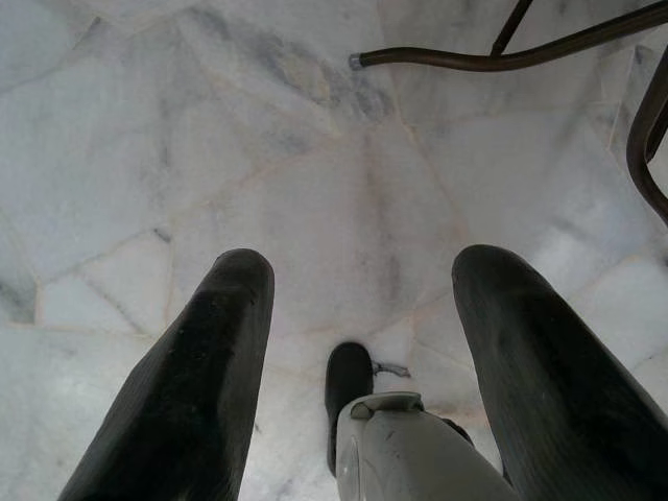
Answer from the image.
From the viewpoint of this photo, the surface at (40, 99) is 0.701 metres away.
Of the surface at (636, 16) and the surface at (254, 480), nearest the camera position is the surface at (636, 16).
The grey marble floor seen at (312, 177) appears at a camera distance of 0.697 metres.
